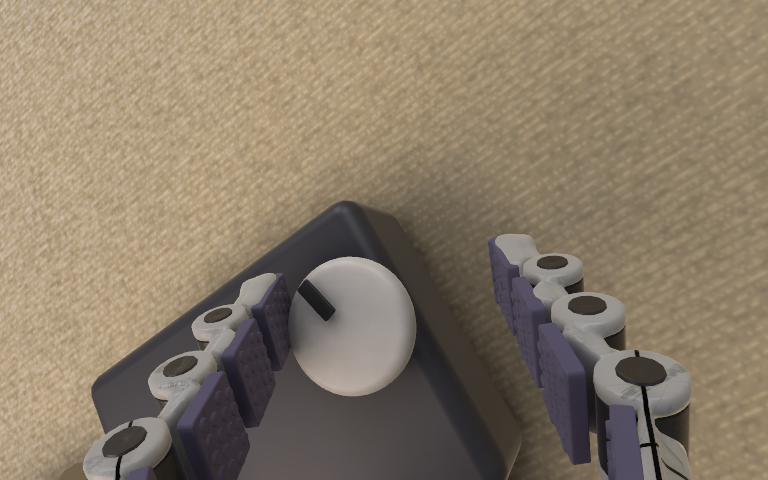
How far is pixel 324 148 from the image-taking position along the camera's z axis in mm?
238

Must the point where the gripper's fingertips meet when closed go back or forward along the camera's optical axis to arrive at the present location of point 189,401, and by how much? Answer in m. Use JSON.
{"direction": "back", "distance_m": 0.042}

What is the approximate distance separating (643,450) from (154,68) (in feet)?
0.98

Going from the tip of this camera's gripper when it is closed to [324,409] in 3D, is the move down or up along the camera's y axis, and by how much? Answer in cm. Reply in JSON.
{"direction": "down", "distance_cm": 3.7}

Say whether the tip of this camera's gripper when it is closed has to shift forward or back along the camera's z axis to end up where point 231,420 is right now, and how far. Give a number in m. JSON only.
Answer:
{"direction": "back", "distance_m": 0.036}

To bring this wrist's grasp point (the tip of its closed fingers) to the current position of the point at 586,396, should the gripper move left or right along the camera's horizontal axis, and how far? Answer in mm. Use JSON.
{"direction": "right", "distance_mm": 35}

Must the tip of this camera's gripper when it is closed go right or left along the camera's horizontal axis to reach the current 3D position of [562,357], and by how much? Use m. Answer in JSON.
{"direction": "right", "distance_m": 0.032}

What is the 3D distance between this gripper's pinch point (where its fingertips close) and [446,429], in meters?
0.04

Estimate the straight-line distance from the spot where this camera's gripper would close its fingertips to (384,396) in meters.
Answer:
0.04

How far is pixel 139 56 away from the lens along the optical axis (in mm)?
288

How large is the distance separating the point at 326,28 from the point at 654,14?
141mm

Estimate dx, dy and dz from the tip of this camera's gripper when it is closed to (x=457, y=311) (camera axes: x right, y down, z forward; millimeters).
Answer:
(29, 9, 60)

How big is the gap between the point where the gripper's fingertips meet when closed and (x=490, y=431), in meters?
0.05

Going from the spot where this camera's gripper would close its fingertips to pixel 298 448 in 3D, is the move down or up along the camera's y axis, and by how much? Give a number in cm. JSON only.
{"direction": "down", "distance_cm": 5.2}

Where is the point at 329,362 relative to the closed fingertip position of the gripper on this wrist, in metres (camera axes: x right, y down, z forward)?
(-0.018, 0.016, 0.002)

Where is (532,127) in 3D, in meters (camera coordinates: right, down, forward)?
(0.060, -0.045, 0.202)

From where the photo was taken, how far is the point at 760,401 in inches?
6.59

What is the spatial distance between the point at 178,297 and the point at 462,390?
170 millimetres

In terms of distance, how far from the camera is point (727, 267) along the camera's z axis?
0.17m

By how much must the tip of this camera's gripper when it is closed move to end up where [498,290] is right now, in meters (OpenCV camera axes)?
(0.034, -0.005, 0.008)
